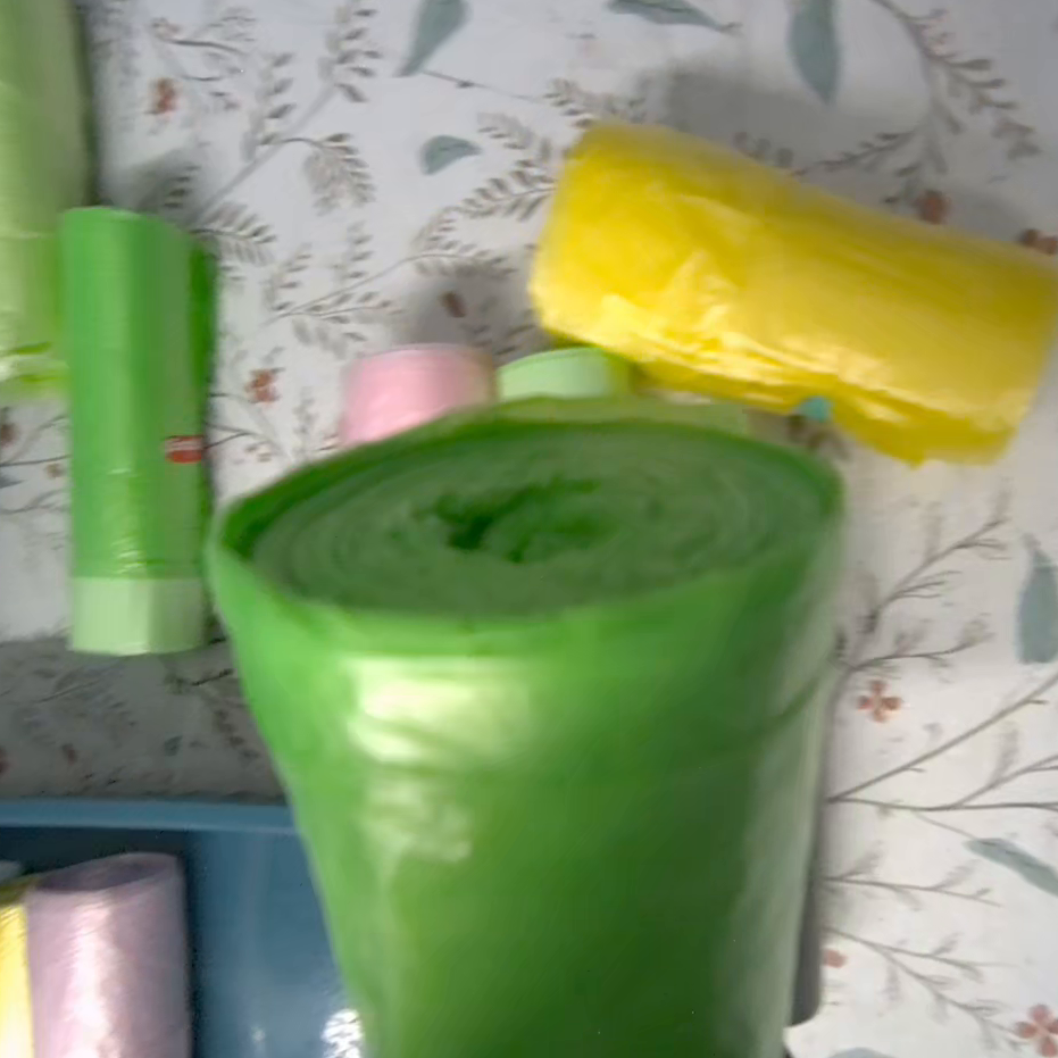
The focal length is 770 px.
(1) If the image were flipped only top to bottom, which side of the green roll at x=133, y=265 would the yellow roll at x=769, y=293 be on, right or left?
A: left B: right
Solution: B
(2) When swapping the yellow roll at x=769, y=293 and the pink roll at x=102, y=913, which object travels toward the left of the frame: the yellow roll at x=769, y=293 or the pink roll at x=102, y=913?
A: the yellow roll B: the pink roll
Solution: A
